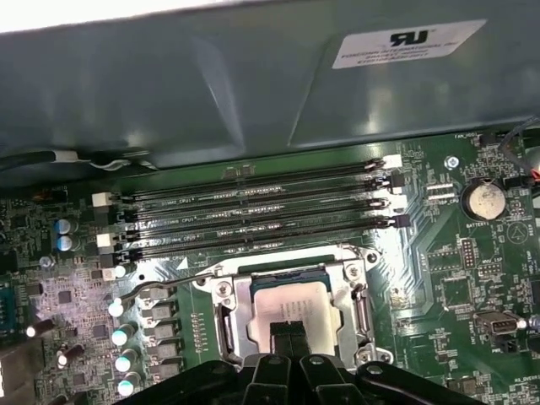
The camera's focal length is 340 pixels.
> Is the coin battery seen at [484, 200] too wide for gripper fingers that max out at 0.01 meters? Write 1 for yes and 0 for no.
1
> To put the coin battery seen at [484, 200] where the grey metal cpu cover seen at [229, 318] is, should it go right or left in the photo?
left
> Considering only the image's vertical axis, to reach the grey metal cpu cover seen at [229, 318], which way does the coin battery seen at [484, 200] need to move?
down
